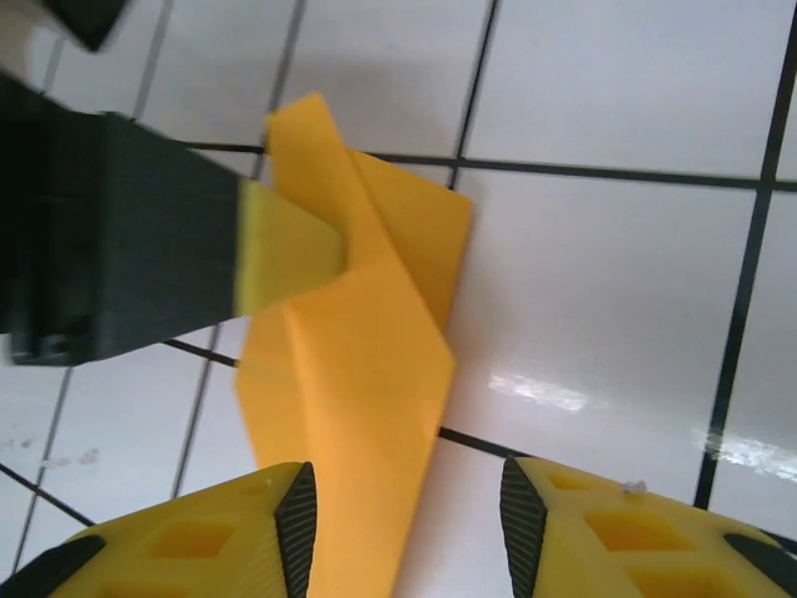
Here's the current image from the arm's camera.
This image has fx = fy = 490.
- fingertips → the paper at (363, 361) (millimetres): 70
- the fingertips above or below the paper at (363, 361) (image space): below
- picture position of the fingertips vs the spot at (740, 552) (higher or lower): higher
